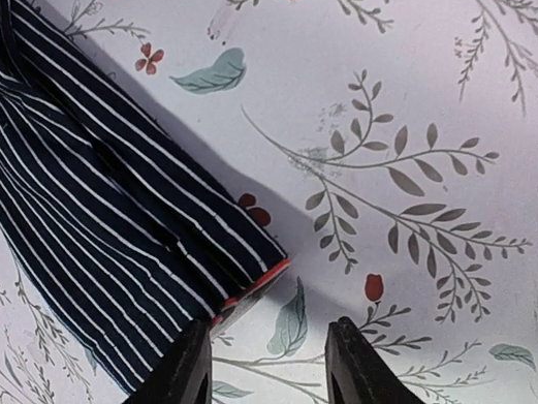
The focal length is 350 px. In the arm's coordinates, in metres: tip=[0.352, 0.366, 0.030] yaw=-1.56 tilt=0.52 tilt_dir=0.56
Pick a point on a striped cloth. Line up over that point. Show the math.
Striped cloth: pixel (134, 244)
Going straight down, the gripper lands at: (284, 307)
Error right in the image ≈ -0.051 m
Error up in the image ≈ 0.022 m
Image right, in the arm's axes = (cos(yaw), sin(yaw)) = (cos(-1.56), sin(-1.56)) = (0.011, -1.000)
Image up, in the arm's axes = (-sin(yaw), cos(yaw)) = (1.000, 0.011)
Move = error right × image right + error up × image up = -0.051 × (0.011, -1.000) + 0.022 × (1.000, 0.011) = (0.021, 0.051) m
New position = tip + move = (0.352, 0.366) + (0.021, 0.051) = (0.373, 0.417) m
Distance to move = √(0.021² + 0.051²) = 0.055 m
Lined up to begin with (within 0.02 m)? 0.055 ≥ 0.02, so no
